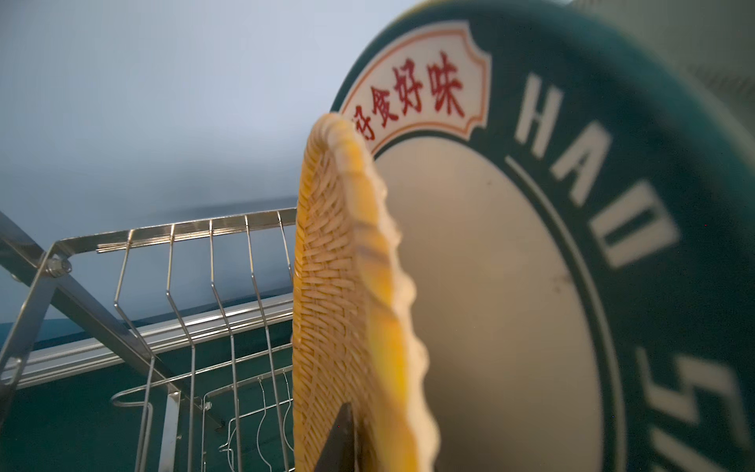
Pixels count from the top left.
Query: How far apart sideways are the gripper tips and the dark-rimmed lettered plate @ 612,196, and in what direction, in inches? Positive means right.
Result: +1.9
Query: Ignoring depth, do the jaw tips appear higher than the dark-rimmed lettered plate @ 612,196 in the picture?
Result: no
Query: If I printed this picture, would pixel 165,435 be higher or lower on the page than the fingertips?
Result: lower
